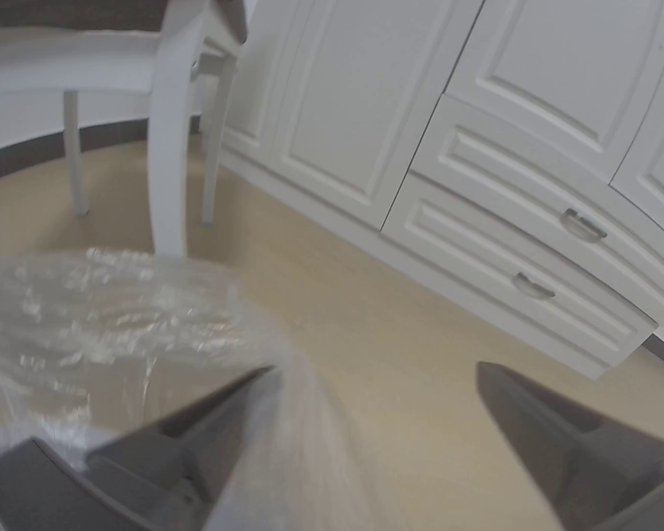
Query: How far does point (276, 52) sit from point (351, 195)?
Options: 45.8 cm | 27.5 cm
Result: 45.8 cm
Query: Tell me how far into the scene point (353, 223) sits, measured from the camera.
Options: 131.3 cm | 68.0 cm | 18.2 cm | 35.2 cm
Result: 68.0 cm
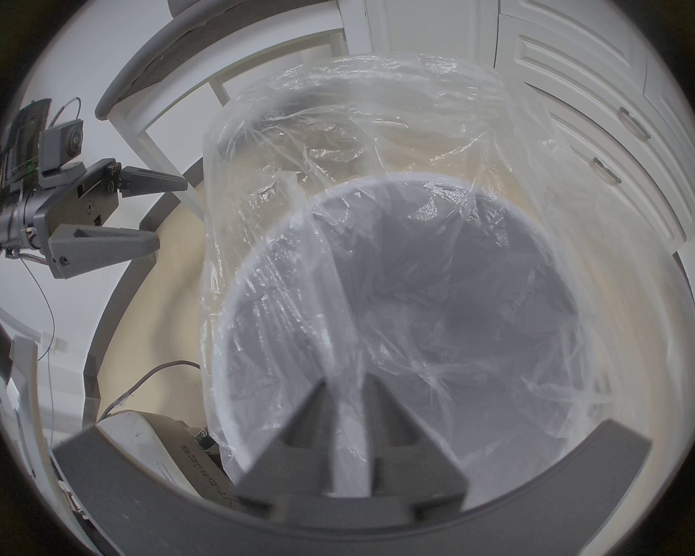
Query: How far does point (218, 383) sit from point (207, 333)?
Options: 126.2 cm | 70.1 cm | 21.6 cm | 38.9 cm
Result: 38.9 cm
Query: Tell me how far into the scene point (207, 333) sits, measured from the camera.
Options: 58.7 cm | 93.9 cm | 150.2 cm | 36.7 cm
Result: 36.7 cm
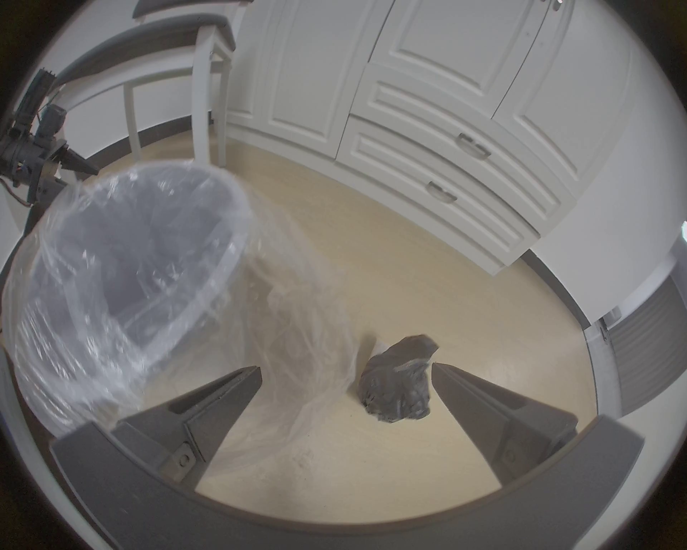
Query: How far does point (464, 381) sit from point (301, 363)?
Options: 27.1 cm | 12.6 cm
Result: 27.1 cm
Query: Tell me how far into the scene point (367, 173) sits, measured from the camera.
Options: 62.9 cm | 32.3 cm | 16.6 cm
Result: 62.9 cm
